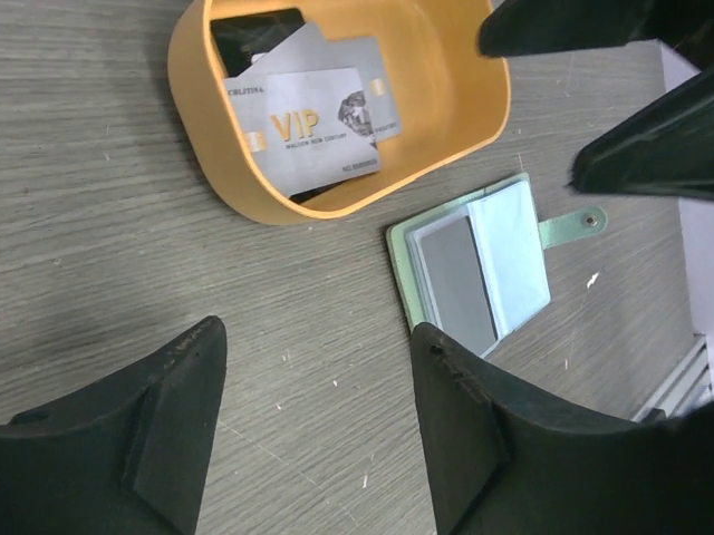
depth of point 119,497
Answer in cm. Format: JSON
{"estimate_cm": 6.8}

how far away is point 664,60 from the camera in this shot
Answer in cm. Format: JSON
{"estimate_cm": 61.6}

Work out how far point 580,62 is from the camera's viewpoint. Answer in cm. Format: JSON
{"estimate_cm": 45.4}

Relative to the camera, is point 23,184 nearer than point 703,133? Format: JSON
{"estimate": false}

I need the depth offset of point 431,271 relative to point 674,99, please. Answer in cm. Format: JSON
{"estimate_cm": 15.5}

